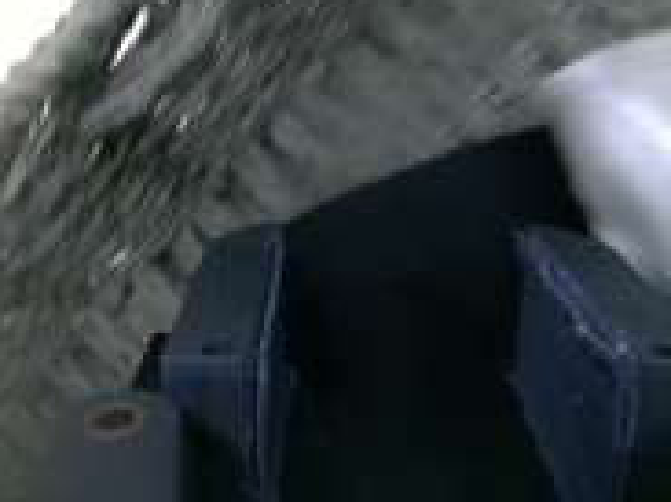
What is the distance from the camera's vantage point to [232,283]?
89 mm

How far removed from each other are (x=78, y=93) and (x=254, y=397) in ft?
0.148

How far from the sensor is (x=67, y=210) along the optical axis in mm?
112

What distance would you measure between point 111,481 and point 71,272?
7.1 centimetres

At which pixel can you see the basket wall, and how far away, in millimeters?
(108, 115), 101 millimeters

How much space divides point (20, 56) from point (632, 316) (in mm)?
72

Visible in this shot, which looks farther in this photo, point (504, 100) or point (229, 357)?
point (504, 100)

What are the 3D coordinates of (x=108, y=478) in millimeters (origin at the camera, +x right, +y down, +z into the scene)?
(-18, 18, 64)

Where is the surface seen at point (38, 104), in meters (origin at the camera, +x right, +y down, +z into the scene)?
(-0.034, -0.017, 0.092)

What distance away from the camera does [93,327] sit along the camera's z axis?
0.150 metres

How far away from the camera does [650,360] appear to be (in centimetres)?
7.2

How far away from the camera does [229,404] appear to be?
7.4 cm

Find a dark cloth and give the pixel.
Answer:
[401, 243]

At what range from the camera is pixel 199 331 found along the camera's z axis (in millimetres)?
79

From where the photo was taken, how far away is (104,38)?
9.3 cm

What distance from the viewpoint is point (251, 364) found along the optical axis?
7.6cm

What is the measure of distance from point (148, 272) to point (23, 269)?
1.42 inches

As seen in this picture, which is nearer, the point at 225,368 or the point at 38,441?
the point at 225,368
